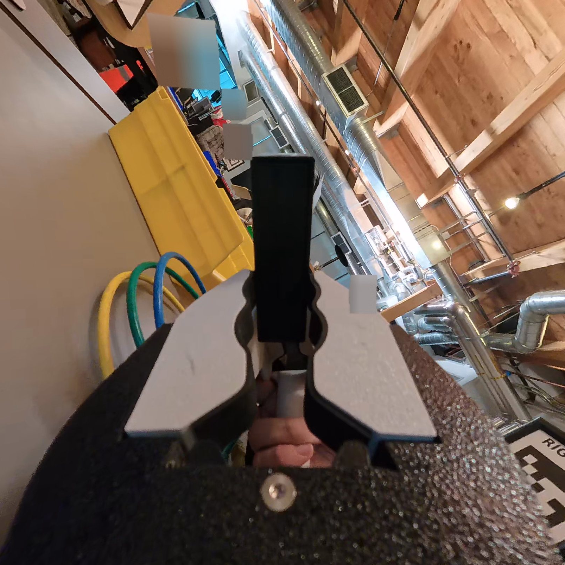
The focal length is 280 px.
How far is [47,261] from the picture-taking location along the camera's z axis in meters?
0.169

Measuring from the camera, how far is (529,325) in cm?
269.0

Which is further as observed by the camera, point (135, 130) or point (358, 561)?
point (135, 130)

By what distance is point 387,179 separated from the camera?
383.6 centimetres

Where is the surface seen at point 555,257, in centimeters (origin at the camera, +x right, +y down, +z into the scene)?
(242.1, -21.2, 255.5)

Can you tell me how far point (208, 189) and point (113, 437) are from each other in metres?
0.332

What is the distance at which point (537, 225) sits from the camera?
3023mm

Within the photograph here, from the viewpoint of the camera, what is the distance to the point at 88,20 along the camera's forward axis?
11.735 ft

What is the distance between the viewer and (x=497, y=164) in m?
3.123

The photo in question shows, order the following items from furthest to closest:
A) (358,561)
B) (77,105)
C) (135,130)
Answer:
(135,130)
(77,105)
(358,561)

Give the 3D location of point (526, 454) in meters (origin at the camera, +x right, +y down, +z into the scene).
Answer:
(0.547, 0.388, 0.619)

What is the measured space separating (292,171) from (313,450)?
183mm

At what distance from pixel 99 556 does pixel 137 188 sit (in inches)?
16.36

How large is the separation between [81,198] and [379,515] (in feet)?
0.976

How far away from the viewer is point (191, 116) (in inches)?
160.94

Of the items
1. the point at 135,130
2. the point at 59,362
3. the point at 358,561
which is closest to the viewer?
the point at 358,561

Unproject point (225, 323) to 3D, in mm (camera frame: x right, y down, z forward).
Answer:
(-19, 14, 93)

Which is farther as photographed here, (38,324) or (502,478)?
(38,324)

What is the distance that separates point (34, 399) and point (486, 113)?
3982 millimetres

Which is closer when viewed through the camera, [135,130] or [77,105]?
[77,105]

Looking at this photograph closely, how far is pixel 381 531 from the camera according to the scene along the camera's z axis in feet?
0.139

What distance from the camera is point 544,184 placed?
2.665 metres

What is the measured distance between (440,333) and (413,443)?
516.8cm
